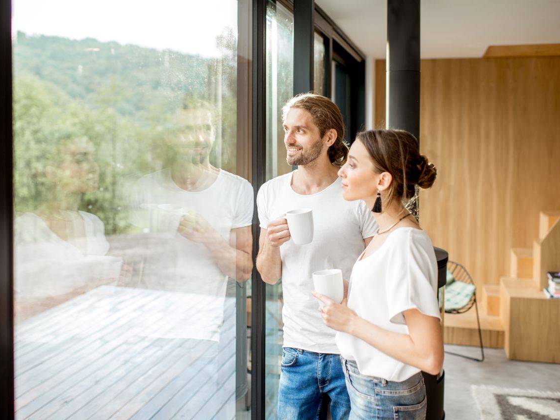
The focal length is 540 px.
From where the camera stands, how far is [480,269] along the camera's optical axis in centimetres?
537

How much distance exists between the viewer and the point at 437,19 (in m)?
3.81

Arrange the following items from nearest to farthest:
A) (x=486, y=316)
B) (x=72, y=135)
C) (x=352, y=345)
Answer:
1. (x=72, y=135)
2. (x=352, y=345)
3. (x=486, y=316)

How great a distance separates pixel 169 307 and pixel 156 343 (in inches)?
4.3

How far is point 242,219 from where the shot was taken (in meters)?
2.03

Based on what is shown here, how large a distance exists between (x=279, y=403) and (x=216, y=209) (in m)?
0.67

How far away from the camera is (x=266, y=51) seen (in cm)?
228

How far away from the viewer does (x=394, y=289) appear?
46.4 inches

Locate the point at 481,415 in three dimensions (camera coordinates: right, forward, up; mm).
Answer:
(1191, 3201, -1213)

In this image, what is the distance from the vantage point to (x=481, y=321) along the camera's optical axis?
15.2 ft

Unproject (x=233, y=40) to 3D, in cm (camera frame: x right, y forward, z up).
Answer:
(-17, 195, 61)

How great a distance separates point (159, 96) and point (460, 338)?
378cm

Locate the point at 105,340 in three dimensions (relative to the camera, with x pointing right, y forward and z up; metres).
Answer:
(-0.41, 1.27, -0.31)

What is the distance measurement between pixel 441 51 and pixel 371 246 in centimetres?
416

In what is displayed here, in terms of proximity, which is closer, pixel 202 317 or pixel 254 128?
pixel 202 317

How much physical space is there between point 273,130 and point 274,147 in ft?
0.26

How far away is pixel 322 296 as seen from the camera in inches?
52.4

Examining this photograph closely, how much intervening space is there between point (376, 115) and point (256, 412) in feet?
12.5

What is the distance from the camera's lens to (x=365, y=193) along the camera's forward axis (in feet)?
4.42

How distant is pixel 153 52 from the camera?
1.43 meters

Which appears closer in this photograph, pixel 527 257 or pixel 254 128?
pixel 254 128

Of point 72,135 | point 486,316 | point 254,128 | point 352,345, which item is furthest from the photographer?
point 486,316
